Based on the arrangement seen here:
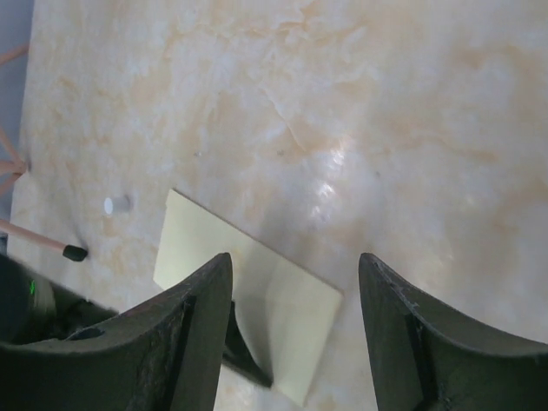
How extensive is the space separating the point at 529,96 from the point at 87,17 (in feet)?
1.717

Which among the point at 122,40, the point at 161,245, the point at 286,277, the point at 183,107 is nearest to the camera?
the point at 286,277

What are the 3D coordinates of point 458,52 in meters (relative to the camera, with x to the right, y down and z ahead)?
(0.111, -0.091, 0.215)

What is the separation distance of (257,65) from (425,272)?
0.699 ft

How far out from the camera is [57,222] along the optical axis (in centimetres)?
59.7

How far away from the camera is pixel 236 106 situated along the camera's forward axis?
337mm

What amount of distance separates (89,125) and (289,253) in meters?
0.361

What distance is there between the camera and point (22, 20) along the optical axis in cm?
65.4

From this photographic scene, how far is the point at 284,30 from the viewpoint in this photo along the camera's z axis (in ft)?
0.980

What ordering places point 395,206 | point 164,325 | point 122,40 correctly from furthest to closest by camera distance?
point 122,40, point 395,206, point 164,325

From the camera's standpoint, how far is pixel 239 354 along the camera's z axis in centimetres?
28.8

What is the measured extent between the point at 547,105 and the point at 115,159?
0.444 metres

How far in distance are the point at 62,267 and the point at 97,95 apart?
0.274m

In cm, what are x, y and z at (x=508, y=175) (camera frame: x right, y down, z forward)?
(13.3, -1.7, 20.1)

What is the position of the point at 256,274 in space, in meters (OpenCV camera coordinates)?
(-0.014, 0.060, 0.331)

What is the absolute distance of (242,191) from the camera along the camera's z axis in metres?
0.338

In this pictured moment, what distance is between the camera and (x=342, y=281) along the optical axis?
27.5 centimetres

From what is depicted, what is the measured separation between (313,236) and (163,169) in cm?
20.2

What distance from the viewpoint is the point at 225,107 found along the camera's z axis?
34.6cm

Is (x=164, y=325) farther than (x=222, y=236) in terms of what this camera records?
No

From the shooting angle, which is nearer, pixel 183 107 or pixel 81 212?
pixel 183 107

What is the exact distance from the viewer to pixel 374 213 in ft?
0.839

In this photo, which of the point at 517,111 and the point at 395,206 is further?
the point at 395,206
